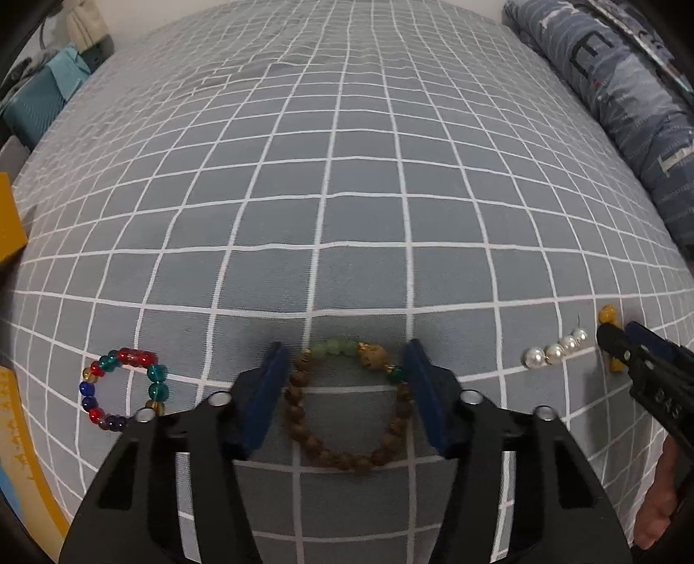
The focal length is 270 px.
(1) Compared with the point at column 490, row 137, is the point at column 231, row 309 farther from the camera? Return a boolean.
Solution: False
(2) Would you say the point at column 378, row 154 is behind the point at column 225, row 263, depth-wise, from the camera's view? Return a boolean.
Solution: True
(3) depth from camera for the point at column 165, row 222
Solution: About 14.4 centimetres
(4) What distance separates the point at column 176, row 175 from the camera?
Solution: About 16.4 centimetres
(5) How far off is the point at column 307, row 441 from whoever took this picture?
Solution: About 9.6 centimetres
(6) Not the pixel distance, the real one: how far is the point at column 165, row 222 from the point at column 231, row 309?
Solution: About 8.6 centimetres
